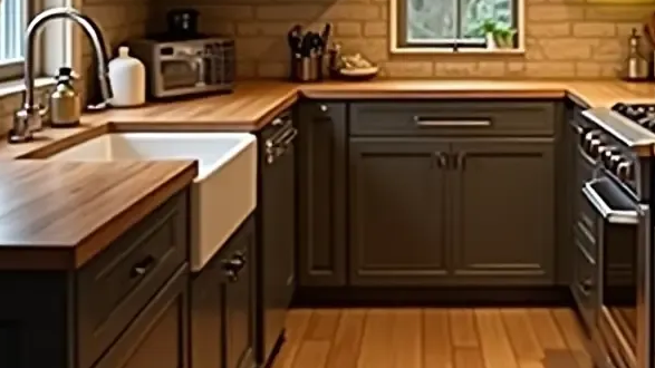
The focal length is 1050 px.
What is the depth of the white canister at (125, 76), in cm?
403.1
